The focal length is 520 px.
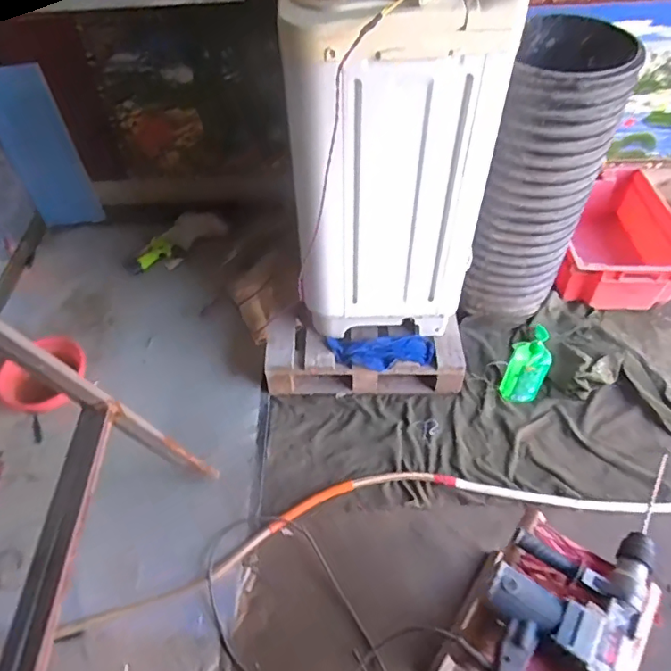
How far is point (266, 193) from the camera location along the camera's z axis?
1.89 meters

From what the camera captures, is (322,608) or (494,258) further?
(494,258)

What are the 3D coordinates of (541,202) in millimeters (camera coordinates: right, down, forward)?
(501, -325, 1312)

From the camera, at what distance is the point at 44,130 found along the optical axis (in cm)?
176.6

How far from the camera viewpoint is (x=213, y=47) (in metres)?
1.59

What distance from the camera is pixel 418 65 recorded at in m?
0.92

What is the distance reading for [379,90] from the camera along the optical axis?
0.95 metres

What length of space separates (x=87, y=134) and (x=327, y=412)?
50.76 inches

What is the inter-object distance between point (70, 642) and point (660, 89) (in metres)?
2.24

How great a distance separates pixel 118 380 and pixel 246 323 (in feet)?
1.53

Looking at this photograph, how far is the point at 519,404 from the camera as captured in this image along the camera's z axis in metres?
1.49

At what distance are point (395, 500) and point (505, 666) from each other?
0.53 metres

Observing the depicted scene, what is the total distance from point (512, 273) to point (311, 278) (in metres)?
0.59

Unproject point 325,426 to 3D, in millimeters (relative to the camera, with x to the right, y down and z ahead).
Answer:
(-32, 251, 1459)

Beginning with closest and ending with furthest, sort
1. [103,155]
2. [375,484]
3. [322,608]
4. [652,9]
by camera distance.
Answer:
[322,608] < [375,484] < [652,9] < [103,155]

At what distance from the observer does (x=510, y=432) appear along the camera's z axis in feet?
4.66

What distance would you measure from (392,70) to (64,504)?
984 millimetres

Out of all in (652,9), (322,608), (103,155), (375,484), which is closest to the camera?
(322,608)

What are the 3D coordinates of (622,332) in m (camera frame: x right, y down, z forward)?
(0.833, -0.009, 1.582)

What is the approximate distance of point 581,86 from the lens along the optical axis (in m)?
1.08

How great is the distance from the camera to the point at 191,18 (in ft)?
5.05

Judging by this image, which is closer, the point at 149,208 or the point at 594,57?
the point at 594,57
